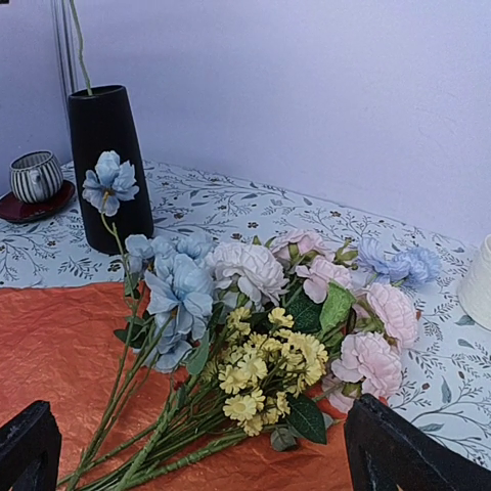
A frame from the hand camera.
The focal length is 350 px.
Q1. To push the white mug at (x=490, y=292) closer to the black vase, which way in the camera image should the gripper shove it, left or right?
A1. Left

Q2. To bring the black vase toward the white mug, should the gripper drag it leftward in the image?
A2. No

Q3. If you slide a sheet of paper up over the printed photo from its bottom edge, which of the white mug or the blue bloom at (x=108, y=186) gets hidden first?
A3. The white mug

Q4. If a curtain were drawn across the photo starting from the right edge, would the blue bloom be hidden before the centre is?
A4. No

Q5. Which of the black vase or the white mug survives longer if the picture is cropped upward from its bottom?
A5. The black vase

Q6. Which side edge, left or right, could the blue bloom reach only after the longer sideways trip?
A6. Right

